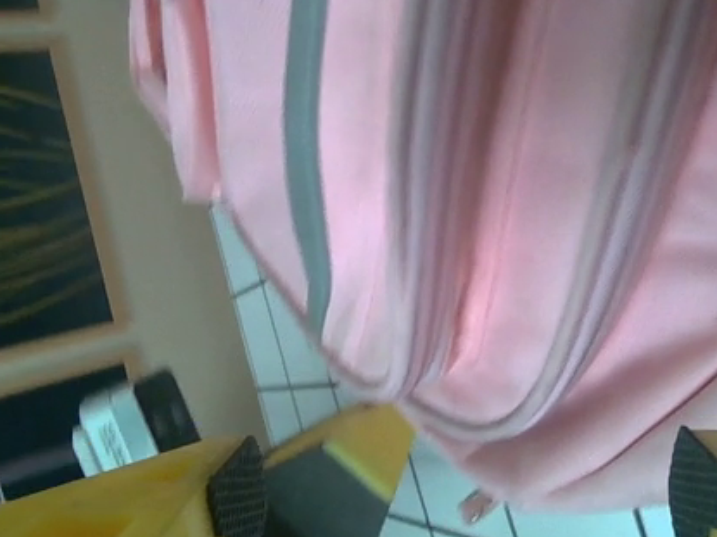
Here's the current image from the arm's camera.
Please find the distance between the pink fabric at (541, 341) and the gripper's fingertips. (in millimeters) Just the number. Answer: 71
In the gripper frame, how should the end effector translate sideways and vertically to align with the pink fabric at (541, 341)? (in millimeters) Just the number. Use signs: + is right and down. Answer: (19, 26)
